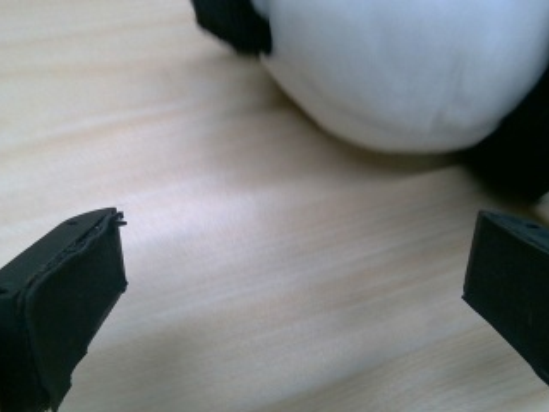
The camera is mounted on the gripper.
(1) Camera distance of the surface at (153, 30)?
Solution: Approximately 183 millimeters.
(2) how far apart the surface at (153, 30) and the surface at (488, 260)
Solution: About 178 millimeters apart.
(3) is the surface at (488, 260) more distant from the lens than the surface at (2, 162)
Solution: no
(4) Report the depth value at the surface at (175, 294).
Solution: I'd say 120 millimeters.
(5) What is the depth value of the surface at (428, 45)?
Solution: I'd estimate 97 millimeters.
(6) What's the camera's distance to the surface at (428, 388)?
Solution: Roughly 112 millimeters.
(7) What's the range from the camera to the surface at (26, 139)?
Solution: Around 145 millimeters.
